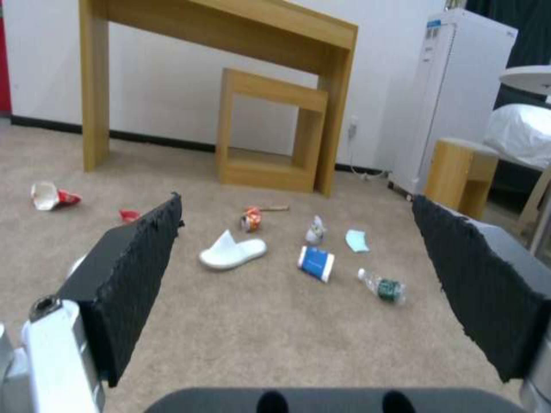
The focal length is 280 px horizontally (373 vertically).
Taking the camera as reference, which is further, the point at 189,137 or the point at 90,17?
the point at 189,137

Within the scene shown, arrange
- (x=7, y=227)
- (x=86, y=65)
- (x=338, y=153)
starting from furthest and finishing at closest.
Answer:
1. (x=338, y=153)
2. (x=86, y=65)
3. (x=7, y=227)

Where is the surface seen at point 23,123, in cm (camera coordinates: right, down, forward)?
(-159.9, -39.2, 172.5)

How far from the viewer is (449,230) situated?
9.8cm

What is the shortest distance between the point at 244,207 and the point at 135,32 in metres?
1.245

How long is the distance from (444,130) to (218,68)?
5.463ft

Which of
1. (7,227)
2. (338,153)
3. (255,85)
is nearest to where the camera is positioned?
(7,227)

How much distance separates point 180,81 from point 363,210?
56.00 inches

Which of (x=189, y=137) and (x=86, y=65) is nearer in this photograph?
(x=86, y=65)

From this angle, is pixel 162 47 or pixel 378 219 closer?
pixel 378 219

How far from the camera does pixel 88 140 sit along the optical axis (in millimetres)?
1330

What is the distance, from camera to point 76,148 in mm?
1580

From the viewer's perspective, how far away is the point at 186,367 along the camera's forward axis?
591 millimetres

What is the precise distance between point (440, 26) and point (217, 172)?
5.596ft

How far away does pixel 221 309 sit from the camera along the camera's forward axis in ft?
2.490

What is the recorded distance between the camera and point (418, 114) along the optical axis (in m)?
2.023

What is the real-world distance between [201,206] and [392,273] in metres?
0.864

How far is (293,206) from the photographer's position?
59.49 inches

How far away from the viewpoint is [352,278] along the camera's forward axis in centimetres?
102.5

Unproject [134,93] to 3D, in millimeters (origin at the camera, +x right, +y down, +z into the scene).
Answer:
(-975, -581, 1882)

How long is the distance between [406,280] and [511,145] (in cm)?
211.4

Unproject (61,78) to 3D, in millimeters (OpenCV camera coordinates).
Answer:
(-1366, -608, 1733)

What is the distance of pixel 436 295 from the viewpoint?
1044 mm
